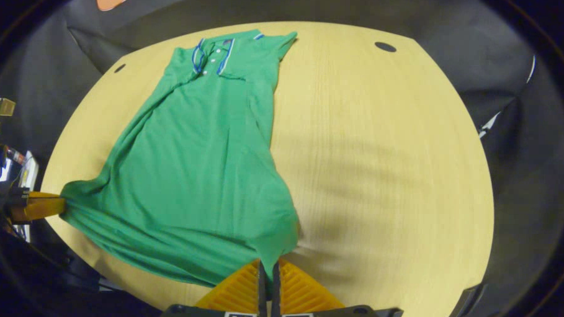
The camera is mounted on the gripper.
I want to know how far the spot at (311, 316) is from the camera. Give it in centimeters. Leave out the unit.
5.7
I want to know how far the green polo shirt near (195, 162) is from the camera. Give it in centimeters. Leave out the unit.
23.6
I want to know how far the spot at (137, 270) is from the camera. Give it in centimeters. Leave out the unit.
16.8
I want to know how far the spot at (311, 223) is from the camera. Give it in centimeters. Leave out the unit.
19.4
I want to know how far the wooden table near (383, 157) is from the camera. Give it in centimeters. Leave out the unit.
22.4
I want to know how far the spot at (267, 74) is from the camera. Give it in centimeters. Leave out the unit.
30.7
